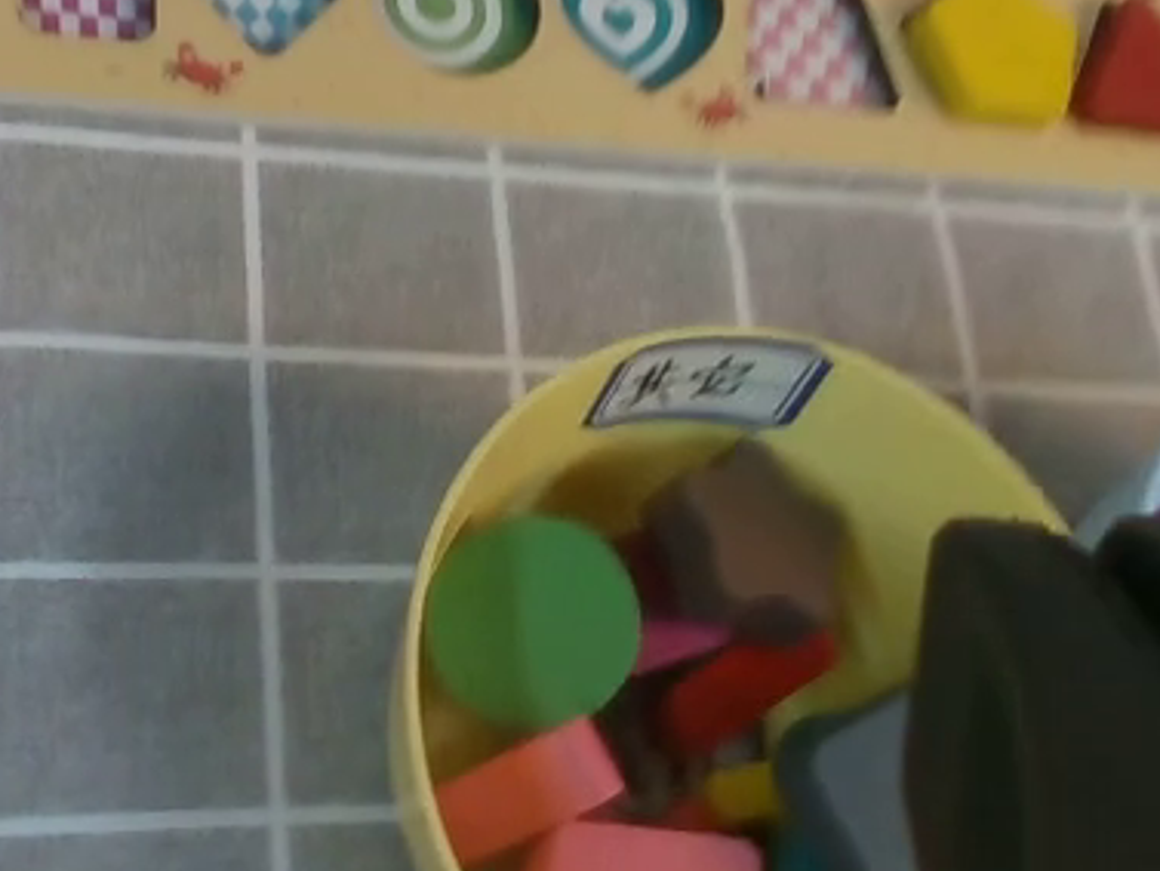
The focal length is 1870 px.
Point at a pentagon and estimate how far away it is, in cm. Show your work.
Pixel: (992, 44)
Edges: (909, 47), (1075, 47)
Span in pixels = 1075 - 909 = 166 px
Physical span ≈ 3.5 cm
Distance = focal length × physical span / span in pixels = 1870 × 3.5 / 166 = 39.4 cm
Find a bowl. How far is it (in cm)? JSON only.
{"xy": [460, 490], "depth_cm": 26.3}
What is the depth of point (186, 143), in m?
0.326
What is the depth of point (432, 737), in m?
0.287
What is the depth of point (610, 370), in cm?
28.3
